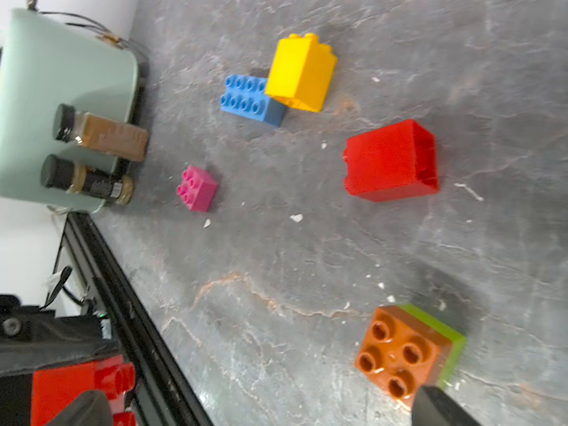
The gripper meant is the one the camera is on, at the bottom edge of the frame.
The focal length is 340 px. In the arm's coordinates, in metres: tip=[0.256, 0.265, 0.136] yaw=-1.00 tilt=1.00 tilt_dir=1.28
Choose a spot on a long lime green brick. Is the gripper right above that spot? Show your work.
Long lime green brick: pixel (443, 329)
Where the gripper would land: (401, 364)
Gap right in the image ≈ 0.009 m
Gap up in the image ≈ 0.013 m
Image right, in the arm's axes = (cos(yaw), sin(yaw)) = (cos(-1.00), sin(-1.00)) = (0.540, -0.841)
Image up, in the arm's axes = (-sin(yaw), cos(yaw)) = (0.841, 0.540)
Move = gap right × image right + gap up × image up = 0.009 × (0.540, -0.841) + 0.013 × (0.841, 0.540) = (0.016, -0.001) m
Goal = tip + move = (0.256, 0.265) + (0.016, -0.001) = (0.272, 0.264) m
Distance to move = √(0.016² + (-0.001)²) = 0.016 m
Lined up (within 0.02 m)? 0.016 < 0.02, so yes
